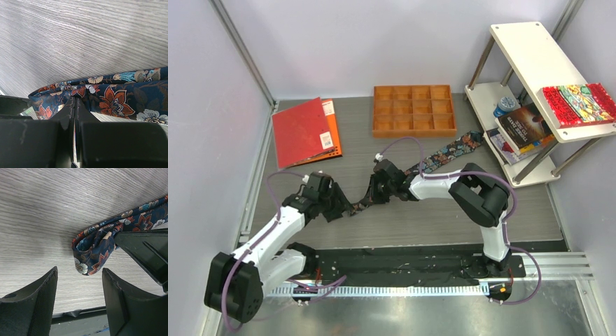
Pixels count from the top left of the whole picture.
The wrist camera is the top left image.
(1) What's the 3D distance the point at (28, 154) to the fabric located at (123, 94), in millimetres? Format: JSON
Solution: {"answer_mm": 89}
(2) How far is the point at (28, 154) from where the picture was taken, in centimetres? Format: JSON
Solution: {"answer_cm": 3.1}
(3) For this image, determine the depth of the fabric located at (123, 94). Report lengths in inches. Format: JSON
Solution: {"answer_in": 4.2}
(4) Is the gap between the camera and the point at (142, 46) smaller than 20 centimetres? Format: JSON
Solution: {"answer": true}
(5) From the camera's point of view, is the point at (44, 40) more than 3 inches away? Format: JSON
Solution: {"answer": true}
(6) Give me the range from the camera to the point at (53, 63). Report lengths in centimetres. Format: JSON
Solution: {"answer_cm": 17.3}
